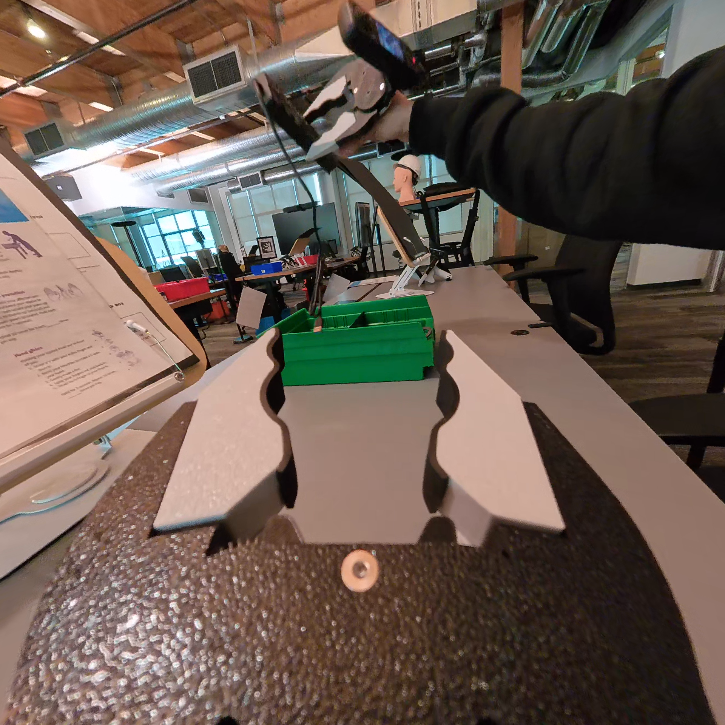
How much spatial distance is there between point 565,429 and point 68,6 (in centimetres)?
467.7

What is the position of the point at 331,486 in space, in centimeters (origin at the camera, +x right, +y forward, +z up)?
(-3.2, 31.0, -12.7)

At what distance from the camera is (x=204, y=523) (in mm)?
60

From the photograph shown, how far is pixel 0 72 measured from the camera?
308.9cm

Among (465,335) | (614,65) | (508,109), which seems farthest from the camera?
(614,65)

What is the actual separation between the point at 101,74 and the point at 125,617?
6.316 metres

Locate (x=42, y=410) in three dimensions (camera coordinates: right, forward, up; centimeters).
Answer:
(-29.0, 27.5, -4.4)

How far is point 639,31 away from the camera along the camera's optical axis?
305.5 cm

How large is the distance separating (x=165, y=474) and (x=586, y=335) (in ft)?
4.582

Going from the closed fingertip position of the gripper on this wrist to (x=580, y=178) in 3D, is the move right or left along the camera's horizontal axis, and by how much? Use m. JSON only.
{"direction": "right", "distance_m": 0.246}

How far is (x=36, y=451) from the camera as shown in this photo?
253 millimetres

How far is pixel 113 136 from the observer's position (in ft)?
12.539

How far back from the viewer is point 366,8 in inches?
120.61

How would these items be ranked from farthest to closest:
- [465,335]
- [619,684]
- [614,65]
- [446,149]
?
[614,65] > [465,335] > [446,149] > [619,684]

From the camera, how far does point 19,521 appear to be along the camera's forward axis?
32.9cm

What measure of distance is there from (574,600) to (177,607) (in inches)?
2.48

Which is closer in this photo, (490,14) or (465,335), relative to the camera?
(465,335)

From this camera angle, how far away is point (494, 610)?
1.80 inches

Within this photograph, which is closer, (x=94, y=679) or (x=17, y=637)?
(x=94, y=679)

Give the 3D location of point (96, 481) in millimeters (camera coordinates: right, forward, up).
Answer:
(-323, 368, -144)

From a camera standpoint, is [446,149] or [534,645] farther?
[446,149]

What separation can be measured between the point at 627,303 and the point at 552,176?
11.569ft

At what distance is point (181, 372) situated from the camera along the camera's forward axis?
385mm

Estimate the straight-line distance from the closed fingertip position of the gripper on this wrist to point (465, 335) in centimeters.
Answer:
56.6

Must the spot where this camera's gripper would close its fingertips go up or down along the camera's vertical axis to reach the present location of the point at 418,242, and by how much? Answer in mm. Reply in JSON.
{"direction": "up", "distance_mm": 465}

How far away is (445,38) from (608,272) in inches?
129.19

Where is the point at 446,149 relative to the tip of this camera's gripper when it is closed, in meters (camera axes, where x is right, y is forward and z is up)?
(0.119, 0.277, 0.286)
